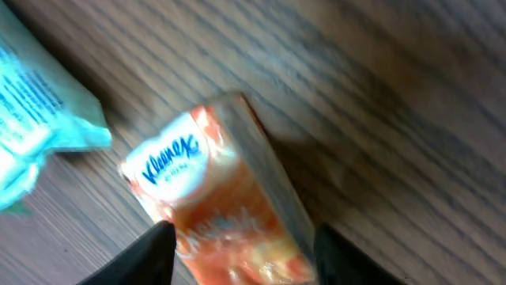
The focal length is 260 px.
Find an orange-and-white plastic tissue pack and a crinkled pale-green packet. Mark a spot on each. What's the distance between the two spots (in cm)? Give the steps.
Orange-and-white plastic tissue pack: at (202, 172), depth ≈ 9.0 cm
Crinkled pale-green packet: at (51, 115), depth ≈ 9.8 cm
Offset in the image plane ≈ 6.4 cm
Depth offset = 9.8 - 9.0 = 0.8 cm
Total distance = √(offset in the image plane² + depth offset²) = √(6.4² + 0.8²) = 6.4 cm
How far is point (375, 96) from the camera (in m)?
0.090
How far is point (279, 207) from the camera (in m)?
0.095
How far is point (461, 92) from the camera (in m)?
0.082
